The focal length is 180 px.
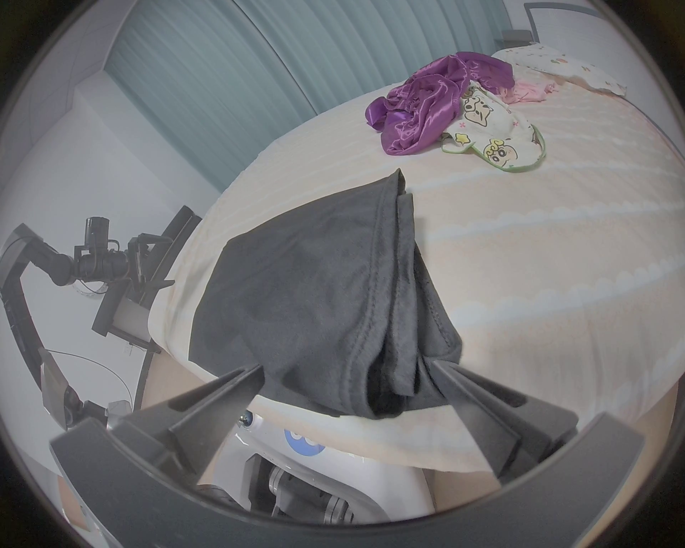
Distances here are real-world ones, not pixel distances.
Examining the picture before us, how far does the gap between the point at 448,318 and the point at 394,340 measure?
0.041 metres

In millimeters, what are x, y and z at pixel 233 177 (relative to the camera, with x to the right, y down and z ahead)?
(-1309, -1162, 1876)

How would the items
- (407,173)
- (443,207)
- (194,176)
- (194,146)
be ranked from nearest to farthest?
(443,207) → (407,173) → (194,146) → (194,176)

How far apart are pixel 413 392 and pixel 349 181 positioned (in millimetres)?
276

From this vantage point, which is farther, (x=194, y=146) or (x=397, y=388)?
(x=194, y=146)

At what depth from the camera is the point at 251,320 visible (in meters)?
0.171

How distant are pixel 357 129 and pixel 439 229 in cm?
42.6

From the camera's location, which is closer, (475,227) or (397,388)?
(397,388)

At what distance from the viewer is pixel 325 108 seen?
3.894 ft

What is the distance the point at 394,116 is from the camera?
0.842 feet

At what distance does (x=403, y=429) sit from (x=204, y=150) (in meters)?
2.592

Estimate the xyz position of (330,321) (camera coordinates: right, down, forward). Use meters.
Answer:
(-0.008, 0.033, 0.126)

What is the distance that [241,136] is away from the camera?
1435 mm

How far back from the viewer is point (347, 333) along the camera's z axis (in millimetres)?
116

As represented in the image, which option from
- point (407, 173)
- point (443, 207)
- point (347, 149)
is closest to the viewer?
point (443, 207)

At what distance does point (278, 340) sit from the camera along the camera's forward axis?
0.141 meters

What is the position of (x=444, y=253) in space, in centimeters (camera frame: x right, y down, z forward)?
(8.2, -1.7, 13.7)

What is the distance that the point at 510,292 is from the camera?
9.7cm

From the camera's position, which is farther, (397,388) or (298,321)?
(298,321)

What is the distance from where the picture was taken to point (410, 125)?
22.5cm

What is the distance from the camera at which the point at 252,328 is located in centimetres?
16.5

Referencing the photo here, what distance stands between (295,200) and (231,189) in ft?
2.401

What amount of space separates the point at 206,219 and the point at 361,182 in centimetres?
78.3
